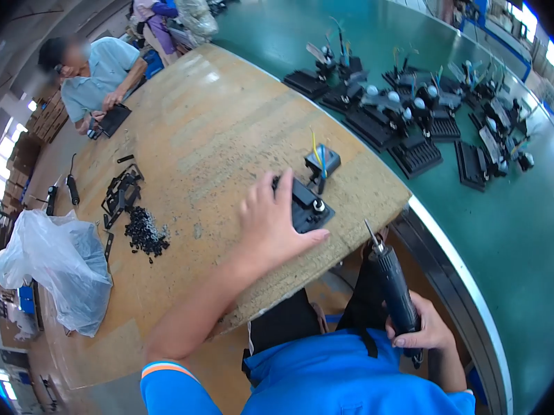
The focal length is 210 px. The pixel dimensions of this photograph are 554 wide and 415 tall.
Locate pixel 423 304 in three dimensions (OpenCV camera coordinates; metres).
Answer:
(0.199, 0.130, 0.214)

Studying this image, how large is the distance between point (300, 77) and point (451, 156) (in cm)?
39.0

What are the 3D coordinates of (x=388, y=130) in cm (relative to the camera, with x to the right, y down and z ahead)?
(21.5, -14.9, 34.8)

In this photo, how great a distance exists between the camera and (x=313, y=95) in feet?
1.391

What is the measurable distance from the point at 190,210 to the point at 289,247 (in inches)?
8.01

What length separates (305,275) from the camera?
0.278 metres

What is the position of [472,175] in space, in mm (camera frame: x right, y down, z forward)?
(387, -67, 283)

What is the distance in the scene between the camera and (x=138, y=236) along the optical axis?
0.358 metres

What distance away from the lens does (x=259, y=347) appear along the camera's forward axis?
1.366ft

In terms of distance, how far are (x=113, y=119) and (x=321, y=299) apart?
3.898 feet

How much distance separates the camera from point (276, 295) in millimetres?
274

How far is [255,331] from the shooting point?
44.3 cm

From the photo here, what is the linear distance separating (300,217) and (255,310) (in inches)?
5.74

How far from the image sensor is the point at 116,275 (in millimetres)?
341

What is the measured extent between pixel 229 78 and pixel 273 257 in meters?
0.505

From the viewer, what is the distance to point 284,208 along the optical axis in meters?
0.267

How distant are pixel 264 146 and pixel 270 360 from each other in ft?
1.387

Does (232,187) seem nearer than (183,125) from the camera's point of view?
Yes

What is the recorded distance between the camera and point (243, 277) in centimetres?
23.2

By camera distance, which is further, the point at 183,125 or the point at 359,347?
the point at 183,125
